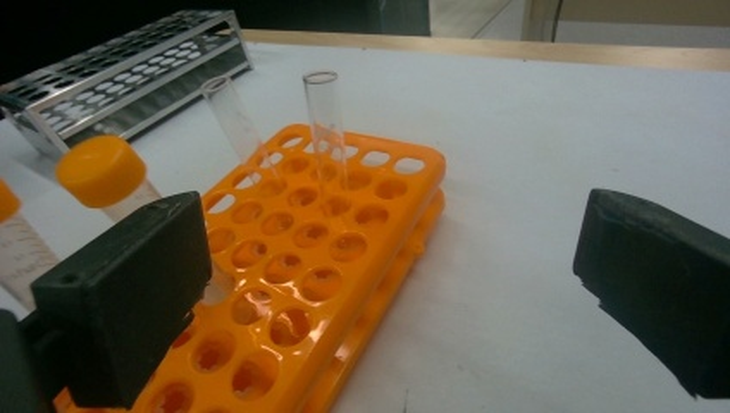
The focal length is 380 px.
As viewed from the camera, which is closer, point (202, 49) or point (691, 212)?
point (691, 212)

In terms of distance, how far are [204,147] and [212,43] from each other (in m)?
0.16

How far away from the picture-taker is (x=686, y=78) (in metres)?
0.32

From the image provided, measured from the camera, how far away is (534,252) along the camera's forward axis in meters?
0.22

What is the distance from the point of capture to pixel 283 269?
0.18 meters

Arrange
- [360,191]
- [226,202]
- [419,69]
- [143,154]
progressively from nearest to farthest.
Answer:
[360,191] → [226,202] → [143,154] → [419,69]

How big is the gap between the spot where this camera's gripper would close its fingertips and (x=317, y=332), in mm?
61

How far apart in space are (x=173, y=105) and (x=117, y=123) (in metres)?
0.06

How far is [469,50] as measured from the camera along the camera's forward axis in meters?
0.48

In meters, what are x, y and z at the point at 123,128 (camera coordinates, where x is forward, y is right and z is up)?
(0.386, -0.251, 0.081)

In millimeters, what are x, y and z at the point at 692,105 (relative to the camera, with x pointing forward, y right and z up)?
(290, 256, 78)

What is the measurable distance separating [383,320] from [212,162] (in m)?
0.23

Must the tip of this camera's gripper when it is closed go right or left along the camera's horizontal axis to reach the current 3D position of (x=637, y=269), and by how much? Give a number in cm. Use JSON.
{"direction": "right", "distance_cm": 4.2}

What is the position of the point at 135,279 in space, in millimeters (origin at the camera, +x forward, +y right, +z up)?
(63, -39, -12)

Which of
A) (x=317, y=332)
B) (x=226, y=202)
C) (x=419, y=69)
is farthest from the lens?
(x=419, y=69)

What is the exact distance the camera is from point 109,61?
1.242 feet

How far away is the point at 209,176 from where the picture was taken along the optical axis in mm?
328

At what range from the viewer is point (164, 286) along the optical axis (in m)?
0.07

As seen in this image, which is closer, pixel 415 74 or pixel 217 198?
pixel 217 198

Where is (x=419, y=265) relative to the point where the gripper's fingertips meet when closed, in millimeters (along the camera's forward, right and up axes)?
(111, 24, -29)

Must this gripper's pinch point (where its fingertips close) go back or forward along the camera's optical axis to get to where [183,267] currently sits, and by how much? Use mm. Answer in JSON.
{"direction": "back", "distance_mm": 36}

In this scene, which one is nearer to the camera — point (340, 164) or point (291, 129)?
point (340, 164)

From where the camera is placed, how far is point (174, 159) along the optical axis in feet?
1.18

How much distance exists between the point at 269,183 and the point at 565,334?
17.2 centimetres

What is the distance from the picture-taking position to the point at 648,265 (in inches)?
2.66

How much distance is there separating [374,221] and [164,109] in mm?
338

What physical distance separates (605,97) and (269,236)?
0.30 m
